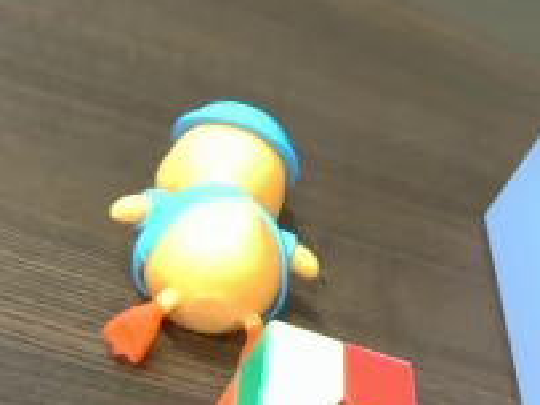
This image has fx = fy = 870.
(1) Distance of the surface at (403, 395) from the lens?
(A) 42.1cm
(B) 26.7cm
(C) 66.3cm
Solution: (B)
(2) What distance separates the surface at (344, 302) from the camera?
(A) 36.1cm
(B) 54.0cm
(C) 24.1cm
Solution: (A)
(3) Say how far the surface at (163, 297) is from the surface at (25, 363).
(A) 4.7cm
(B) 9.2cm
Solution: (A)
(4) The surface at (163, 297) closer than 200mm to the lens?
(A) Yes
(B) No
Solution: (B)
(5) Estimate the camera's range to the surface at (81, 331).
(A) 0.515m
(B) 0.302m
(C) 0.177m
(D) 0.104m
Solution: (B)
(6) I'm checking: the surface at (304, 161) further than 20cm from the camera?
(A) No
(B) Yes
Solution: (B)
